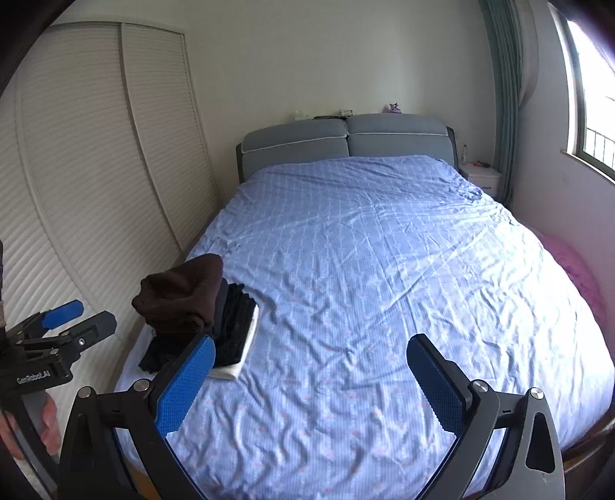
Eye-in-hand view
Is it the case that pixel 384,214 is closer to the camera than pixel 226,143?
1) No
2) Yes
2)
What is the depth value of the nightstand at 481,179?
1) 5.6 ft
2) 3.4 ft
1)
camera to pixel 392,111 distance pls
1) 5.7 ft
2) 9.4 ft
1)
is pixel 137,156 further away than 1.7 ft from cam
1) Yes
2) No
1)
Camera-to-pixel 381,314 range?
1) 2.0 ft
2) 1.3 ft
1)
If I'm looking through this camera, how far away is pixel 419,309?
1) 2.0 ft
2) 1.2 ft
1)
